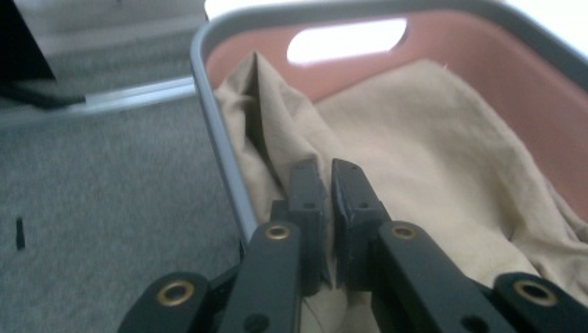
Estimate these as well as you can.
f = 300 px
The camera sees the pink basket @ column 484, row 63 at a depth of 199 mm.
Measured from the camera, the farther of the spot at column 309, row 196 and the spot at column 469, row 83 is the spot at column 469, row 83.
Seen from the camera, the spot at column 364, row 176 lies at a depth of 96 mm.
